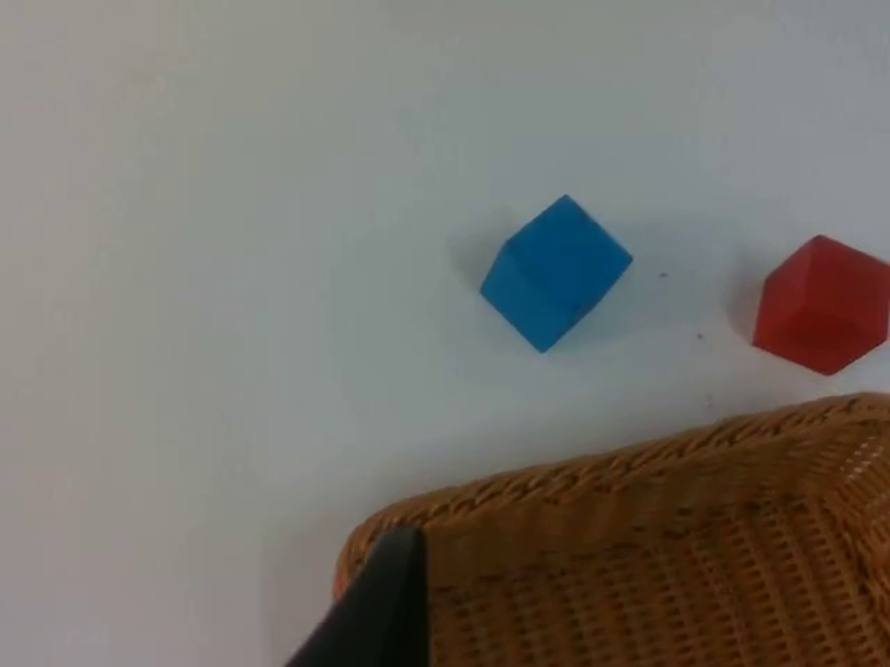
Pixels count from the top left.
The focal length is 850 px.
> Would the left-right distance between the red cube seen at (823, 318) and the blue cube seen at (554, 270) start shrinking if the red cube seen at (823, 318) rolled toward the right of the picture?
no
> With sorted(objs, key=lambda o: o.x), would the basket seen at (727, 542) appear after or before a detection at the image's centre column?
after
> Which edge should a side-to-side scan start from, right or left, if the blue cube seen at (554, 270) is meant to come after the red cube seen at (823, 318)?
right
